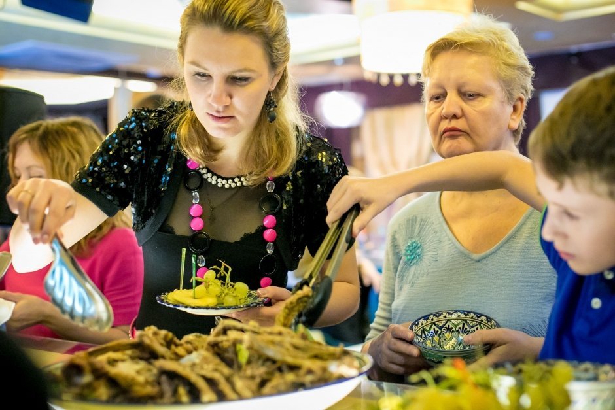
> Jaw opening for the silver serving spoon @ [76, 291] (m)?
Approximately 0.067 meters.
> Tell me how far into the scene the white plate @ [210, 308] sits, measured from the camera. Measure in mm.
1789 millimeters or so.
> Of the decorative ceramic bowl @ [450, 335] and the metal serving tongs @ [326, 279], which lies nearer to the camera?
The metal serving tongs sits closer.
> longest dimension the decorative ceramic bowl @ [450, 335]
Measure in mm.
It measures roughly 158 millimeters.
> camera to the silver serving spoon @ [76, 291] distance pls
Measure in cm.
About 153.2 centimeters.
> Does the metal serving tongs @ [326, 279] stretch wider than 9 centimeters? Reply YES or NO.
NO
